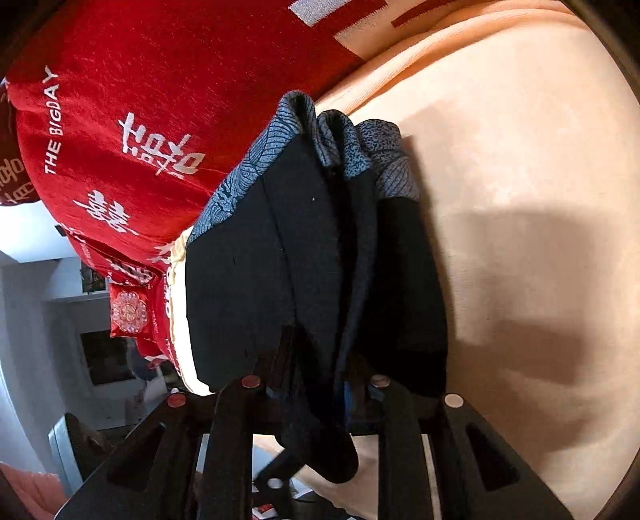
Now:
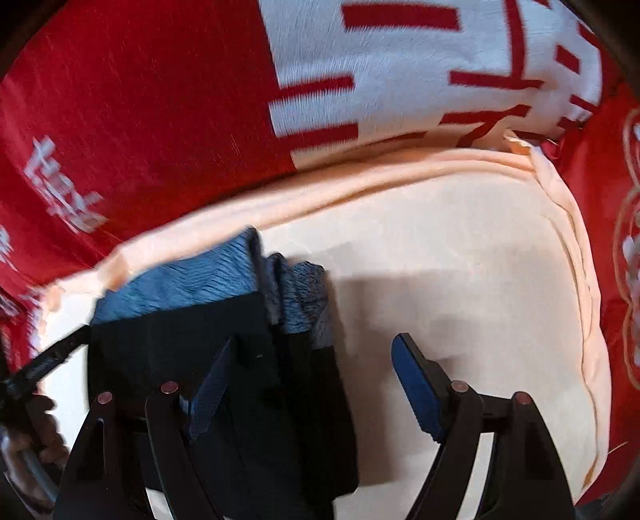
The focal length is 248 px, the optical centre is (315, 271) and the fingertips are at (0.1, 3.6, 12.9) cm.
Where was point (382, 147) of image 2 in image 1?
[432, 16]
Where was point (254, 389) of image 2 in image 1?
[310, 240]
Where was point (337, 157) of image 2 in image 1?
[394, 35]
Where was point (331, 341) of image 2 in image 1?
[406, 193]
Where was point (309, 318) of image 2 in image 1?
[373, 163]
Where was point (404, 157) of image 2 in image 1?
[458, 17]
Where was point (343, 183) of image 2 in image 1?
[407, 53]
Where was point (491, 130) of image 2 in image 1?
out of view
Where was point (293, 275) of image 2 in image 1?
[356, 129]
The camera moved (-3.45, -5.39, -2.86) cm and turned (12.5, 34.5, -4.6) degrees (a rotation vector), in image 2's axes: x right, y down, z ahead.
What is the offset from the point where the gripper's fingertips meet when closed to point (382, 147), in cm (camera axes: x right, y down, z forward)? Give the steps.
Match in image 1: (432, 16)
Lens distortion: too large to triangulate
Depth: about 19.0 cm
Right of the camera: about 5.8 cm
Down from the camera: about -10.8 cm
From the fingertips = (right, down, depth) - fingertips = (5.8, -10.8, 19.0) - (0.1, 3.6, 12.9) = (5.7, -14.4, 6.1) cm
Between the fingers? no
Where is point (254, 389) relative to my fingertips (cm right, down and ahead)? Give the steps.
Match in image 1: (310, 240)
Lens distortion: large, but it mostly cancels out here
Without the rotation = (310, 240) rotated by (-12.5, -34.5, 4.6) degrees = (138, 288)
Parallax in x = 138 - 254 = -116 px
Pixels from centre = 138 - 315 = -177 px
Depth = (focal length * move right - pixels from centre * move ahead) / parallax = (248 * (-3.45) - (-177) * (-2.86)) / (-116) = (-855.6 - 506.22) / (-116) = -1361.82 / (-116) = 11.7 cm
Right of the camera: about -3.2 cm
Down from the camera: about 6.2 cm
From the fingertips = (right, down, depth) - fingertips = (-3.2, 6.2, 11.7) - (0.1, 3.6, 12.9) = (-3.3, 2.6, -1.2) cm
Between the fingers? no
